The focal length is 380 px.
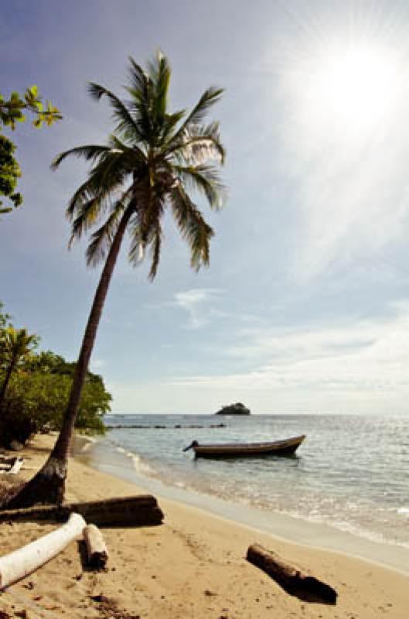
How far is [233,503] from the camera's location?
45.6ft

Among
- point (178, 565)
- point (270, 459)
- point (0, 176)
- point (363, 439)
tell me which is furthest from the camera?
point (363, 439)

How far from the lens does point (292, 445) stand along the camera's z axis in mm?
33500

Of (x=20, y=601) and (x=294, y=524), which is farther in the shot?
(x=294, y=524)

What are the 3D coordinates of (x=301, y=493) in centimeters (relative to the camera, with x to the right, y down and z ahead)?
(423, 798, 1669)

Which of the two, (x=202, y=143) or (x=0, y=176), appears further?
(x=202, y=143)

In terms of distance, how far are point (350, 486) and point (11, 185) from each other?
20109mm

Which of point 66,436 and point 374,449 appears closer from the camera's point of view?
point 66,436

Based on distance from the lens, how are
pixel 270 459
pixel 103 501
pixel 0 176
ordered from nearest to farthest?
pixel 0 176 → pixel 103 501 → pixel 270 459

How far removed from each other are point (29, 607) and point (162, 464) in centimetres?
2401

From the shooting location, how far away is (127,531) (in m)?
7.75

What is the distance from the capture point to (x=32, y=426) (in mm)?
22750

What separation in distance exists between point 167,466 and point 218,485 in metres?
8.86

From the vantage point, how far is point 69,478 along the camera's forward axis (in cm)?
1440

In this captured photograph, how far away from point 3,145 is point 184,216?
777cm

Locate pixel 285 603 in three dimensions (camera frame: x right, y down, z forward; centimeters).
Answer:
(110, 399, 522)

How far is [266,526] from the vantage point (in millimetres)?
10609

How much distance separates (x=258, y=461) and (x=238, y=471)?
232 inches

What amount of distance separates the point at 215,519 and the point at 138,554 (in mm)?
4800

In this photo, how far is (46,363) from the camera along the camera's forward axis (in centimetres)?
3075

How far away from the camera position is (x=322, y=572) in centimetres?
695

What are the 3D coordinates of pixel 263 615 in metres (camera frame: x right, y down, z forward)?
(0.74, 3.86, 4.84)

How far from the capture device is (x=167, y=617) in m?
4.56
